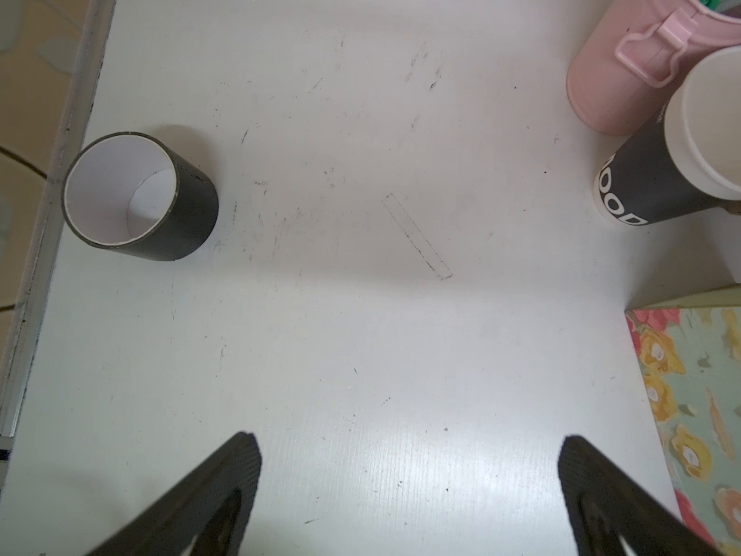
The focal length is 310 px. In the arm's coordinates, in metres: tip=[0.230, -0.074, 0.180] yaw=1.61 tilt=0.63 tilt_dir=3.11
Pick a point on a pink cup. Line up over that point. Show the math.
Pink cup: pixel (650, 39)
Spot straight below the gripper: (396, 377)
Gap right in the picture: about 0.171 m
Gap up in the picture: about 0.220 m
Picture right, in the arm's axes = (cos(yaw), sin(yaw)) = (cos(1.61), sin(1.61)) = (-0.039, 0.999)
Picture up, in the arm's axes = (-sin(yaw), cos(yaw)) = (-0.999, -0.039)
Move = gap right * picture right + gap up * picture up = 0.171 * (-0.039, 0.999) + 0.220 * (-0.999, -0.039) = (-0.226, 0.162) m
New position = tip + move = (0.230, -0.074) + (-0.226, 0.162) = (0.004, 0.088) m
Length of the move = sqrt((-0.226)^2 + 0.162^2) = 0.278 m
Lined up to begin with (within 0.02 m)? 0.278 >= 0.02, so no
